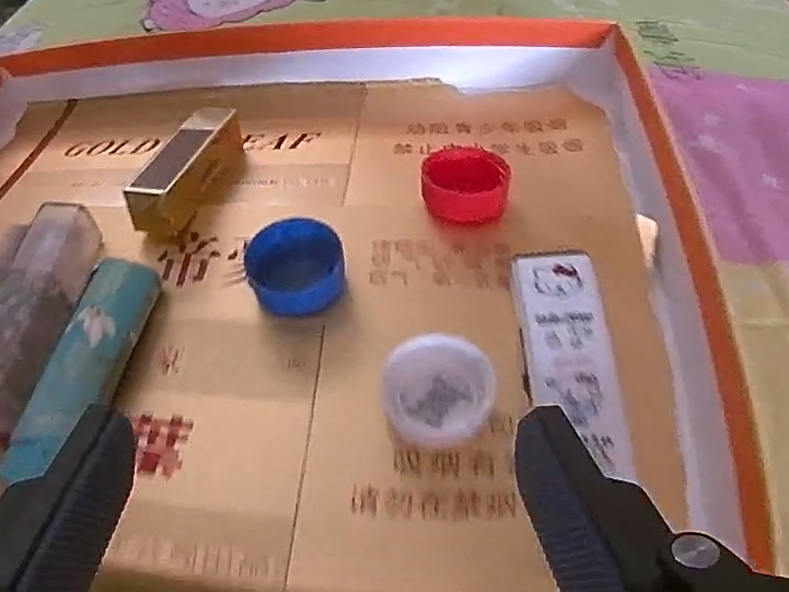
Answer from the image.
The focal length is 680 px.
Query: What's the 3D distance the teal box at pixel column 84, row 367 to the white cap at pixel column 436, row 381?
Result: 102 millimeters
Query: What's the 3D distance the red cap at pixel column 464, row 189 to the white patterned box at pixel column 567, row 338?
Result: 76 millimeters
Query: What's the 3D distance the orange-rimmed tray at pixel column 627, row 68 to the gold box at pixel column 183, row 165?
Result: 175 millimeters
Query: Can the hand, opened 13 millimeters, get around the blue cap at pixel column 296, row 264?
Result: nope
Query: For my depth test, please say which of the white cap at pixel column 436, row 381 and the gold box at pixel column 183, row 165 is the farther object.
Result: the gold box
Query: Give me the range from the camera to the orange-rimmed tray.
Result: 244 millimeters
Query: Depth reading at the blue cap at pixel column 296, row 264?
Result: 210 millimeters
